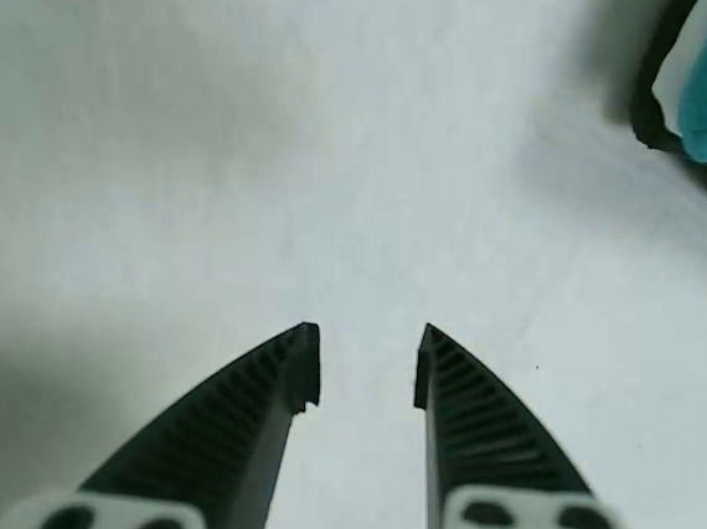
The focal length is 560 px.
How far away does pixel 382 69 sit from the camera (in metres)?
0.190

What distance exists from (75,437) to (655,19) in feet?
0.823

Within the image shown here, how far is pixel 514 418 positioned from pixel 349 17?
0.471ft

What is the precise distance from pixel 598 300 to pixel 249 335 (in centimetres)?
13.1

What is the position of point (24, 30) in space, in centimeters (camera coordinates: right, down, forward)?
(-10.1, -7.2, 17.2)

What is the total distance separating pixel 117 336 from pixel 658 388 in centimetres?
20.4

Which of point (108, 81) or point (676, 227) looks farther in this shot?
point (676, 227)

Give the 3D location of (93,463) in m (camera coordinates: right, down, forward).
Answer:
(-0.089, 0.068, 0.192)

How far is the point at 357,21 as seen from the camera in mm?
187

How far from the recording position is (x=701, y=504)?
23.3 centimetres

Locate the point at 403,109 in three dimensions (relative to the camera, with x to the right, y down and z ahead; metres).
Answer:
(0.017, -0.053, 0.193)

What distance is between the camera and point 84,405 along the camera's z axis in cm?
18.9

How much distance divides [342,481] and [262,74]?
14.7cm

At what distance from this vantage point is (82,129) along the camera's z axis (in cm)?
17.8

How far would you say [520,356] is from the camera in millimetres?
212

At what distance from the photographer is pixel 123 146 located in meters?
0.181

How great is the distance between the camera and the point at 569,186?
0.675 ft

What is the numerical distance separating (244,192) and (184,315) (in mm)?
47

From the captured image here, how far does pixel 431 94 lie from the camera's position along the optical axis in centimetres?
19.4

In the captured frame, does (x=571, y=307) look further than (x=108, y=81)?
Yes
